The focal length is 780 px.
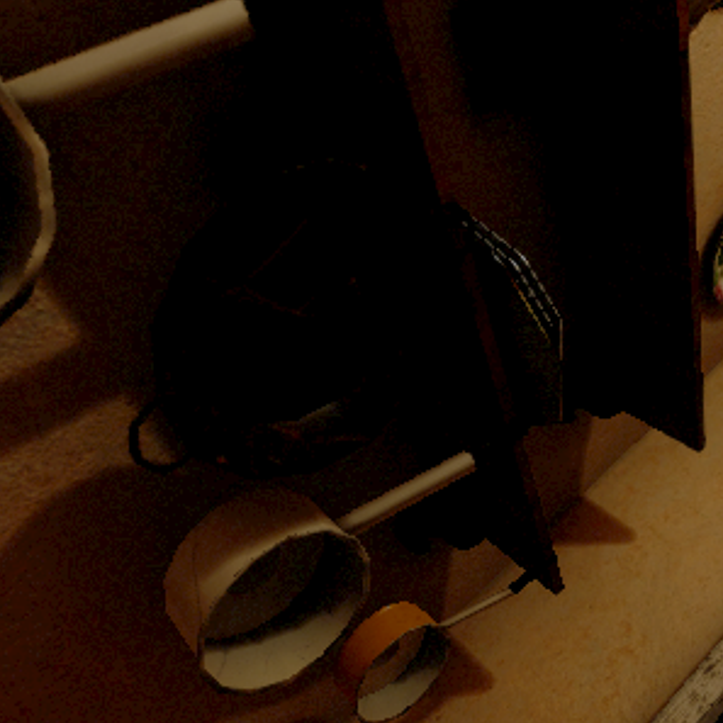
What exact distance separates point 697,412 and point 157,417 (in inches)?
35.8

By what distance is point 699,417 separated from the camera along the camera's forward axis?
135 centimetres

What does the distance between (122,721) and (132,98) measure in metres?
0.92

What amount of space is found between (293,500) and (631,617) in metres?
0.91

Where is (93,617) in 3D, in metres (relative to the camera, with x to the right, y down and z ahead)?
(-0.36, 0.35, 1.13)

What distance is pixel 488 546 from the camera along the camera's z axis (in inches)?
64.4

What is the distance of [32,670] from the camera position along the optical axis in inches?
43.7

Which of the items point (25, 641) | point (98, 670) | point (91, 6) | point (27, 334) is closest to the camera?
point (91, 6)

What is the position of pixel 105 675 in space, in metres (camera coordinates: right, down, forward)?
(-0.36, 0.45, 1.19)

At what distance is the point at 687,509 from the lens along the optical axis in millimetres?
1654

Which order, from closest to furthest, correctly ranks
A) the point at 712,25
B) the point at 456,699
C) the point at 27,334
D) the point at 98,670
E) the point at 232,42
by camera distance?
the point at 232,42
the point at 27,334
the point at 98,670
the point at 712,25
the point at 456,699

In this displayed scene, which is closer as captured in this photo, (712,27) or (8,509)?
(8,509)

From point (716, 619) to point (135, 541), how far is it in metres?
1.10

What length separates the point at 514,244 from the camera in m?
1.31

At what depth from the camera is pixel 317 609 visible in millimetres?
1054

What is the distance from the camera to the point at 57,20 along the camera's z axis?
807mm

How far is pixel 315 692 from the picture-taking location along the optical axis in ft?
4.90

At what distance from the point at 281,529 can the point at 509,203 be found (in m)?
0.66

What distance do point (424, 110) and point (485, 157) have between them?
1.54ft

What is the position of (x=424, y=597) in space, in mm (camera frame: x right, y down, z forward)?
(137, 477, 1576)

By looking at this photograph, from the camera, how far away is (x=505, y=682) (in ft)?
5.01

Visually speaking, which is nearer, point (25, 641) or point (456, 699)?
point (25, 641)

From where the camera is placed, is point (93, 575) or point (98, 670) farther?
point (98, 670)
